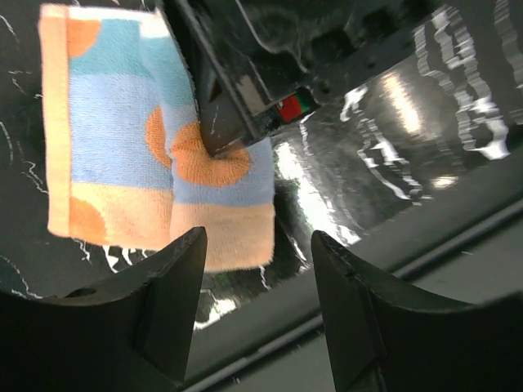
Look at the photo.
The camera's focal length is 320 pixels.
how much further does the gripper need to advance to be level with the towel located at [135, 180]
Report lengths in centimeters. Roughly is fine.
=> About 4 centimeters.
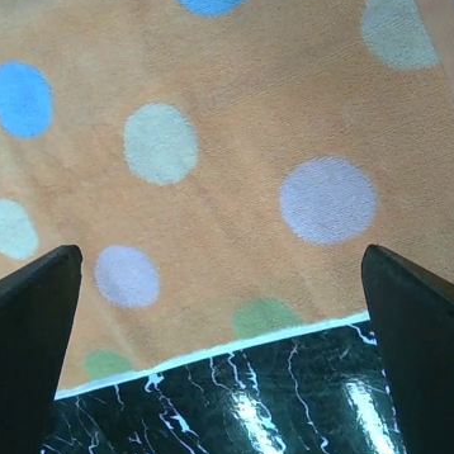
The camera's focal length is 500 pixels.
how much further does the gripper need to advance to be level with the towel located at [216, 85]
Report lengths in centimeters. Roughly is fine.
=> About 11 centimeters.
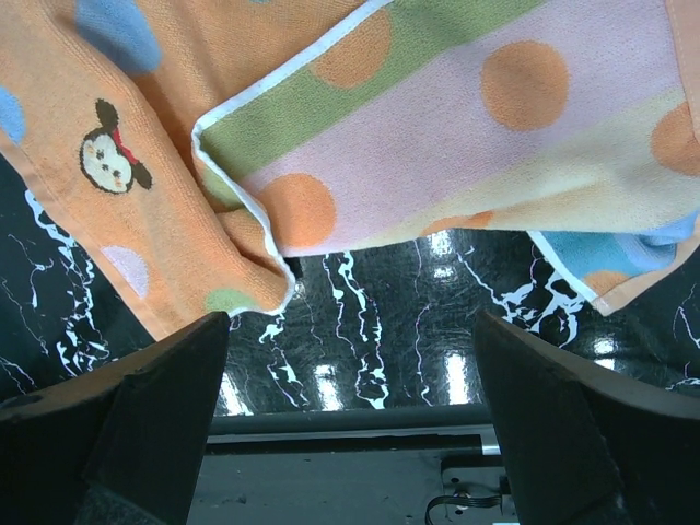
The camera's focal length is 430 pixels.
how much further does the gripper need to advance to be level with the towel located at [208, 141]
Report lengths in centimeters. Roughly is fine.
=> About 11 centimeters.
